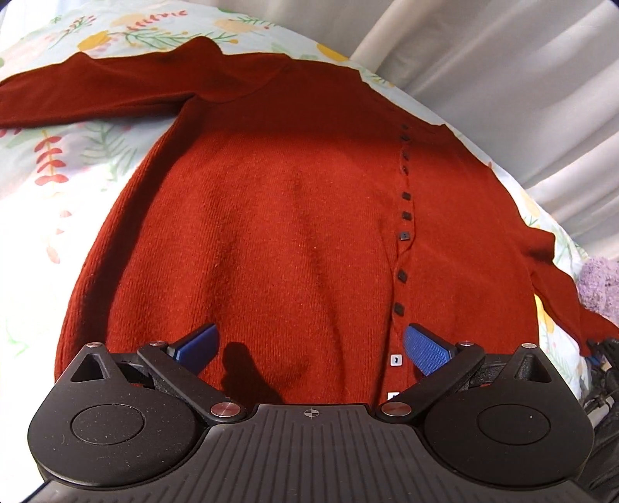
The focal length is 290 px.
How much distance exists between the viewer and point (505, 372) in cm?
6.6

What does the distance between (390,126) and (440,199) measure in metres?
0.11

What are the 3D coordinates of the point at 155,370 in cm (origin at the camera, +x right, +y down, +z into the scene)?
(-4.9, 3.6, 7.2)

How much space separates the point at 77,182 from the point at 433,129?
440mm

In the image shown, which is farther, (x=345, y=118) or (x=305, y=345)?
(x=345, y=118)

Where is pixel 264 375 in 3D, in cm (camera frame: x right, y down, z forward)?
(-2.8, 6.9, 15.1)

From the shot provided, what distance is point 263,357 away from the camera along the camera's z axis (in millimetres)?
155

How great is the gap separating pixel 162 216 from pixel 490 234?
352 mm

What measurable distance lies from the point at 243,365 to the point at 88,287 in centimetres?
10.1

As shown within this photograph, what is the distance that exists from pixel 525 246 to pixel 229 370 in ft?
1.31

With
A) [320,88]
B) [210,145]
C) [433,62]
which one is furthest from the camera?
[433,62]

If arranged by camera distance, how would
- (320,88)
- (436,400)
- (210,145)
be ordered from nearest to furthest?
1. (436,400)
2. (210,145)
3. (320,88)

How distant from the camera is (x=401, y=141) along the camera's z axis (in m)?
0.32

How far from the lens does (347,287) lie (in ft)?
0.64

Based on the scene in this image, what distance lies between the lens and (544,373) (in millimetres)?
62

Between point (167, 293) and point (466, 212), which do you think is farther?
point (466, 212)

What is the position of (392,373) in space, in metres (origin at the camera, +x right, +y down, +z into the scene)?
(0.054, 0.083, 0.180)

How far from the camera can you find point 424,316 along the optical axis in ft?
0.69

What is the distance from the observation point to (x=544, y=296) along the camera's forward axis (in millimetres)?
302

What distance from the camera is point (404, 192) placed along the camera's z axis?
0.27 metres

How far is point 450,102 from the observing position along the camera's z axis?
0.42 m

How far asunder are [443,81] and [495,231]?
286 mm

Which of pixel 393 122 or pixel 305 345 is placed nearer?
pixel 305 345
